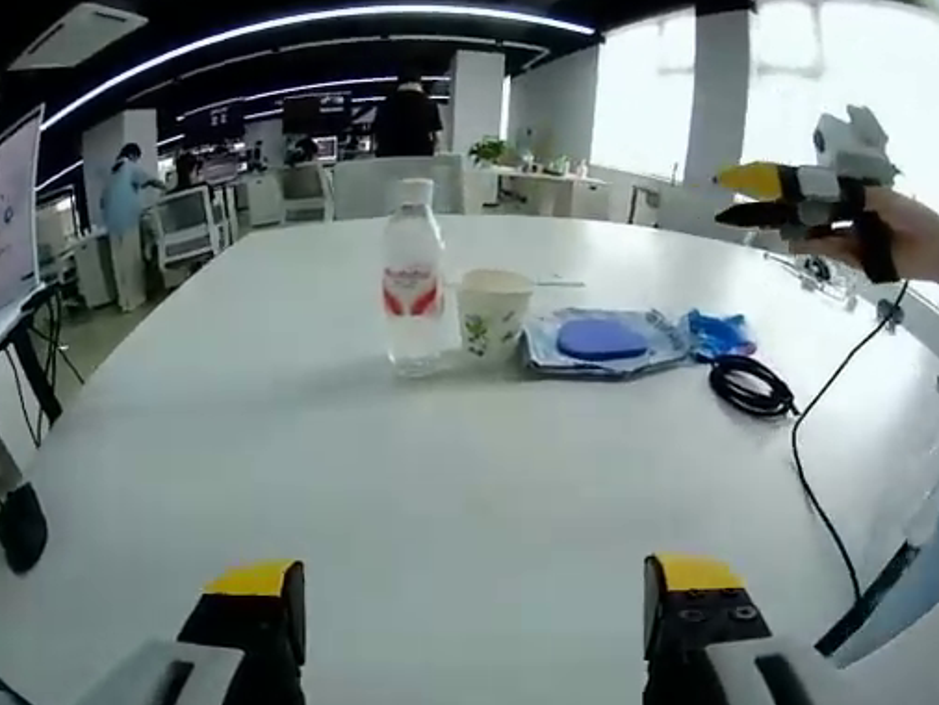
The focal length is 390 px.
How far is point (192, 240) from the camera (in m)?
2.139
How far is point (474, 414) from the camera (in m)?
0.322
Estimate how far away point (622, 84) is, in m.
2.990
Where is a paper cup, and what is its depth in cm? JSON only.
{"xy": [492, 297], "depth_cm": 33.4}
